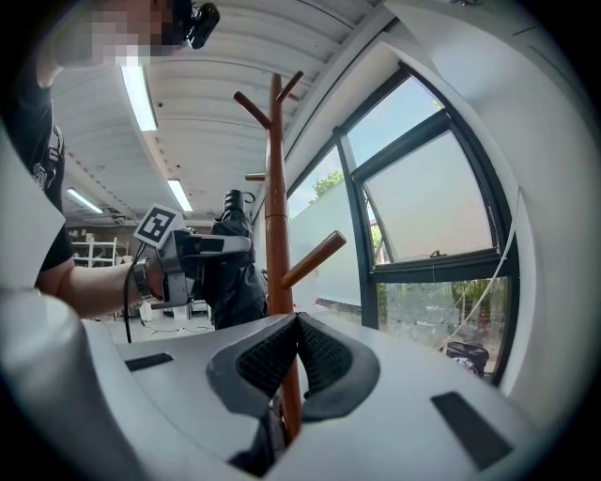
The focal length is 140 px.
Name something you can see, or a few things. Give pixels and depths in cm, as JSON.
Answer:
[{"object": "umbrella", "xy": [230, 276], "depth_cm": 20.4}, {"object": "stand", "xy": [277, 207], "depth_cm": 19.6}]

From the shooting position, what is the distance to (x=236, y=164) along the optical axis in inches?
81.05

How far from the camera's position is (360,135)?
1127 mm

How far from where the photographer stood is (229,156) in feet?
6.064

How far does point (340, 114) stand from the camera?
43.75 inches

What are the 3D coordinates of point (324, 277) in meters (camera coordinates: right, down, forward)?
(0.281, 0.417, 1.605)

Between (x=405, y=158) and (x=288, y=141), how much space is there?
4.403ft

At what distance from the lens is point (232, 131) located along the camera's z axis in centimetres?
144.0

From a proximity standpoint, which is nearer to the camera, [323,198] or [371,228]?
[371,228]

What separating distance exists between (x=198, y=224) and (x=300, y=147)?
326.5 centimetres

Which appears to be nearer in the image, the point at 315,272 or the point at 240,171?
the point at 315,272

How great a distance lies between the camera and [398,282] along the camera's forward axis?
798 millimetres

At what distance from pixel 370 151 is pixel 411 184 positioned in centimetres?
48.9

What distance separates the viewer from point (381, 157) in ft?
2.836

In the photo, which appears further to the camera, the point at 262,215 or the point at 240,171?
the point at 262,215

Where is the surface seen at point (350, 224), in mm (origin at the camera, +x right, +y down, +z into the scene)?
(460, -161, 1246)

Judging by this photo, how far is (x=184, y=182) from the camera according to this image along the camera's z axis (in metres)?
2.162

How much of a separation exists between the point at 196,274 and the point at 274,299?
0.130m
